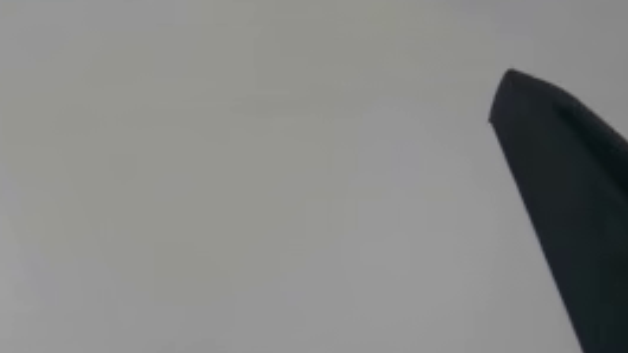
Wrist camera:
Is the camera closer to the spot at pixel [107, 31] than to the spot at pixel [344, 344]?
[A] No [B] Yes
A
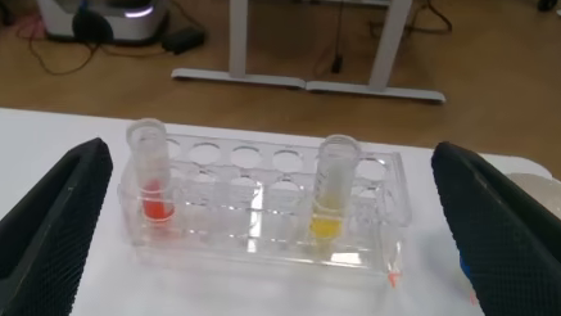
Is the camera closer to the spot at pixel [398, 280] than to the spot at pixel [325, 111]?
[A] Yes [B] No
A
